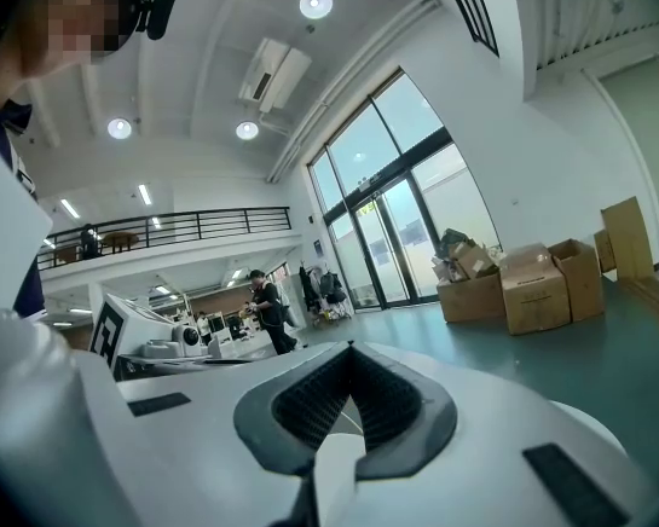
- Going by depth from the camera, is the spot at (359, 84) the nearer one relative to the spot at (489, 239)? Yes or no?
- No
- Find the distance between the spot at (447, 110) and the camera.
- About 1.87 m.
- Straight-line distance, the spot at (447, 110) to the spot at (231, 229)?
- It's about 5.24 m.
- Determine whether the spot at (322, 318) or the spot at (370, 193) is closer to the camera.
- The spot at (370, 193) is closest.
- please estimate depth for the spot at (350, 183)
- Looks like 3.93 m.
